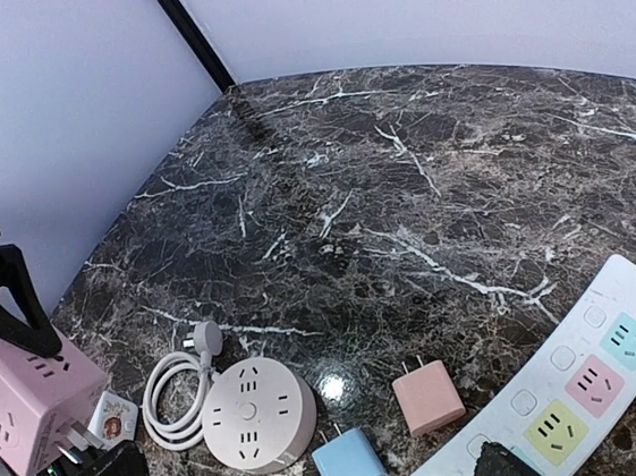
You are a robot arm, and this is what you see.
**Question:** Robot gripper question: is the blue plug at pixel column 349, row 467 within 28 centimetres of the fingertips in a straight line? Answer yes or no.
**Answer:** Yes

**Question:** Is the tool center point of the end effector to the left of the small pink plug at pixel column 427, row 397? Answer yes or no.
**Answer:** Yes

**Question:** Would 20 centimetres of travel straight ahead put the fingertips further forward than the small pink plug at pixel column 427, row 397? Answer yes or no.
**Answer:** Yes

